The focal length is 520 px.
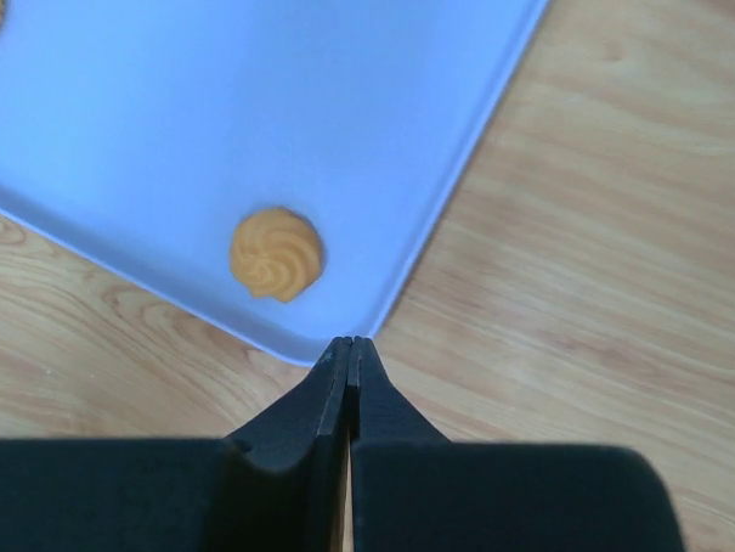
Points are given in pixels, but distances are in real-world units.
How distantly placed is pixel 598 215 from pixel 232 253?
0.16 m

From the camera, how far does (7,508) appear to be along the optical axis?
0.101 feet

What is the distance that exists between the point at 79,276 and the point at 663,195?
0.885ft

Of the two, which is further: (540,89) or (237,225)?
(237,225)

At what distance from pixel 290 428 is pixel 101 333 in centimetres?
22.1

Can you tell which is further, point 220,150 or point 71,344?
point 71,344

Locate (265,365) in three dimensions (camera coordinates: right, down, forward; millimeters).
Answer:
(-49, 43, 254)

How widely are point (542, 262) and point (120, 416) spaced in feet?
0.74

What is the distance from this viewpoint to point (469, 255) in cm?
22.7

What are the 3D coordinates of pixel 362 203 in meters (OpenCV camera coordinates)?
(-0.002, -0.031, 0.227)

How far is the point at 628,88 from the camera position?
0.665 ft

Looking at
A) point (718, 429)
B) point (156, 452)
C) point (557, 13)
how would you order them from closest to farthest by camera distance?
point (156, 452), point (557, 13), point (718, 429)

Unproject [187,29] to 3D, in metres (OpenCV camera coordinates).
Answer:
(-0.077, -0.105, 0.223)

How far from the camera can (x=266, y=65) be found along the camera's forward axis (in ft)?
0.72

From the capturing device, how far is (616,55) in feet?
0.66

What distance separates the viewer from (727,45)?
194 millimetres

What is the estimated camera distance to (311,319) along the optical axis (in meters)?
0.24

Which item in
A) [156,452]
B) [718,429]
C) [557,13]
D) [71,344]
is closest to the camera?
[156,452]

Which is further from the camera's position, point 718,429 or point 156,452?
point 718,429

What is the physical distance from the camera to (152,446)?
33 mm

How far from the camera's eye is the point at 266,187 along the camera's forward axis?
0.23m

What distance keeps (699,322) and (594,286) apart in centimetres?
4.6

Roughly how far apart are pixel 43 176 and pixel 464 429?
0.23m
